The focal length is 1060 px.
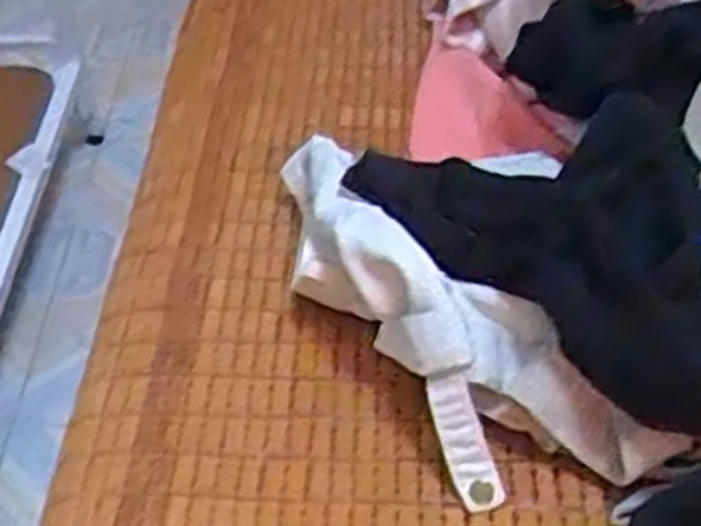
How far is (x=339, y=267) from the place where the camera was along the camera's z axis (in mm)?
695

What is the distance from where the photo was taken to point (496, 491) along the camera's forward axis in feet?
2.067

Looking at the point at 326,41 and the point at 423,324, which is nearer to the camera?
the point at 423,324

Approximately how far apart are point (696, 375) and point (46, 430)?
99.1cm

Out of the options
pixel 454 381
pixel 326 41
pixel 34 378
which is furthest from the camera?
pixel 34 378

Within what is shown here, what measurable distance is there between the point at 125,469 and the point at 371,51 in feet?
1.721

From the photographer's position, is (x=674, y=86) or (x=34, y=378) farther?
(x=34, y=378)

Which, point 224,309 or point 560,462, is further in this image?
point 224,309

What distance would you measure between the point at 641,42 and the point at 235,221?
0.334 meters

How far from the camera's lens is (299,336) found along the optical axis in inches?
29.52

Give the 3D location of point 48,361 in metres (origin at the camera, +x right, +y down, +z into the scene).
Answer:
(-0.417, 0.136, 1.446)

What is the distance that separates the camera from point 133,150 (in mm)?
1855

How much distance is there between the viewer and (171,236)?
0.828 m

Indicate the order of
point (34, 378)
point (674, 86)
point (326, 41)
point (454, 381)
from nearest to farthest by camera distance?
point (454, 381), point (674, 86), point (326, 41), point (34, 378)

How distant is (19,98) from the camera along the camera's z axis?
1.651m

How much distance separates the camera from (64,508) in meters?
0.640

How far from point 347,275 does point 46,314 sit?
92.3 cm

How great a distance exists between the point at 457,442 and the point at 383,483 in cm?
5.6

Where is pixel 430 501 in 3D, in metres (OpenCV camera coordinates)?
(0.048, 0.145, 0.640)

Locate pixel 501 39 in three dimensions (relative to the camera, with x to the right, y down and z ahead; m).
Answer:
(0.133, -0.197, 0.943)

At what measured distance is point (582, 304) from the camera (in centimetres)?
63.9

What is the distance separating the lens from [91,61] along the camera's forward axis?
1861mm

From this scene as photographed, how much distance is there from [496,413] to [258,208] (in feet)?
0.886
